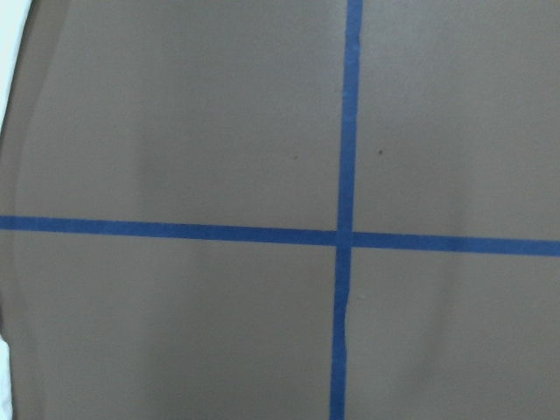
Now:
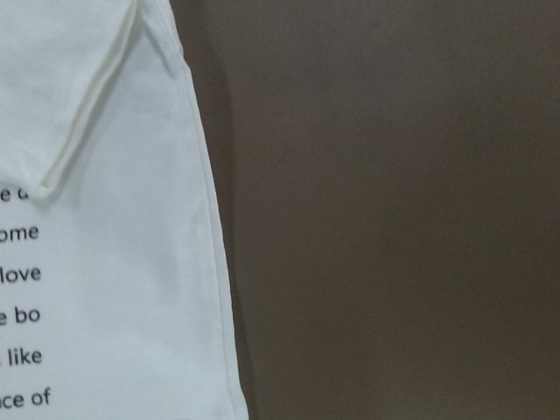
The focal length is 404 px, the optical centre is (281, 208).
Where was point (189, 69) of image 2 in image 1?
[11, 410]
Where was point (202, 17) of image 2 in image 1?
[30, 366]
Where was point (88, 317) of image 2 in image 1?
out of view
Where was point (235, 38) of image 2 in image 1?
[52, 388]
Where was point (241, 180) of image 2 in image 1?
out of view
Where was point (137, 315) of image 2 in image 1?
out of view
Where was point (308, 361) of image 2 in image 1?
out of view
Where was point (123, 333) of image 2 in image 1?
out of view
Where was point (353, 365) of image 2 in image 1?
out of view
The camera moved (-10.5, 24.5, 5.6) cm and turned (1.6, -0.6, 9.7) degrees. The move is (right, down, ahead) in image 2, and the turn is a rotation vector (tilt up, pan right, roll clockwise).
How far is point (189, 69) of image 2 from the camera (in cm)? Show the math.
In image 1: (11, 410)
Lens distortion: small
With the camera's turn undone = (11, 410) rotated by (-1.6, 0.6, -9.7) degrees = (52, 466)
Parallax in y = 466 - 69 = 397 px
Pixels from centre = 466 - 208 = 258 px
Depth = (focal length * move down - pixels from centre * move ahead) / parallax = (404 * 24.5 - 258 * 5.6) / 397 = (9898 - 1444.8) / 397 = 8453.2 / 397 = 21.3 cm
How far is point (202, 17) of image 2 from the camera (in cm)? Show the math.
In image 1: (30, 366)
Lens distortion: small
With the camera's turn undone = (30, 366) rotated by (-1.6, 0.6, -9.7) degrees = (64, 418)
Parallax in y = 418 - 17 = 401 px
Pixels from centre = 418 - 208 = 210 px
Depth = (focal length * move down - pixels from centre * move ahead) / parallax = (404 * 24.5 - 210 * 5.6) / 401 = (9898 - 1176) / 401 = 8722 / 401 = 21.8 cm
